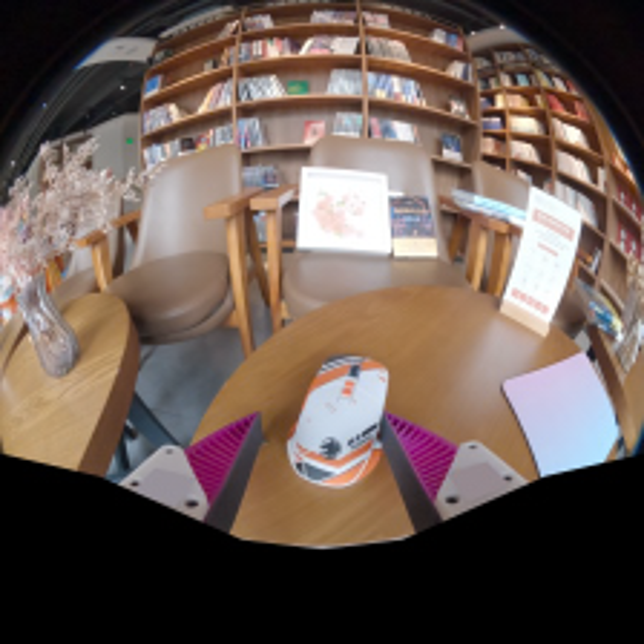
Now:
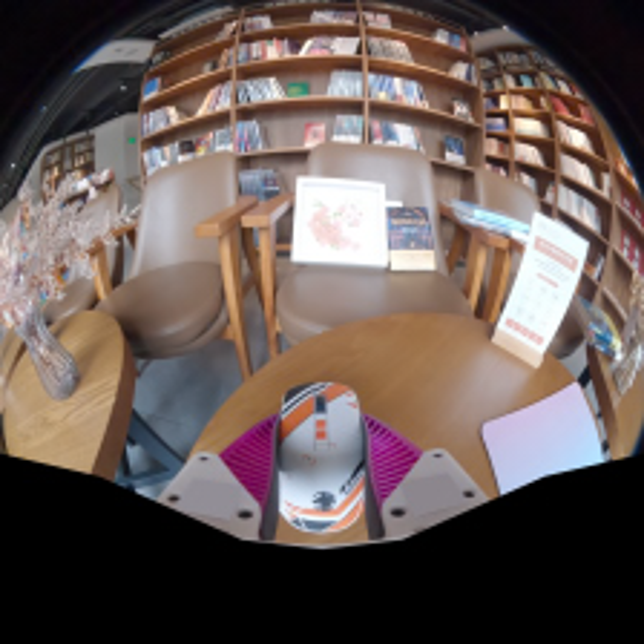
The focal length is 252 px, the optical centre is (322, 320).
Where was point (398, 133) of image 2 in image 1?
[396, 130]
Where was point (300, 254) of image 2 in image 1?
[305, 241]
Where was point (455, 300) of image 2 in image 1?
[459, 281]
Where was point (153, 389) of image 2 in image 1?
[154, 382]
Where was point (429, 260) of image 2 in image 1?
[432, 247]
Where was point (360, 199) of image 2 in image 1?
[363, 189]
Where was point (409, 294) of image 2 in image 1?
[414, 277]
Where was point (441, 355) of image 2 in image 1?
[454, 321]
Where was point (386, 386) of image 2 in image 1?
[405, 346]
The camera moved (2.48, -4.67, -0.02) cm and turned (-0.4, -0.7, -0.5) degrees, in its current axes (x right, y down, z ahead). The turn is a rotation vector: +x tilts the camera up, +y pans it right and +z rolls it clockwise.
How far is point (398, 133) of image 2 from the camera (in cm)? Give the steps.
In image 1: (396, 130)
Lens distortion: too large to triangulate
Depth ~ 121.5 cm
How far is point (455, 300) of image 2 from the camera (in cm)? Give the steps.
In image 1: (459, 281)
Lens distortion: too large to triangulate
Depth ~ 59.6 cm
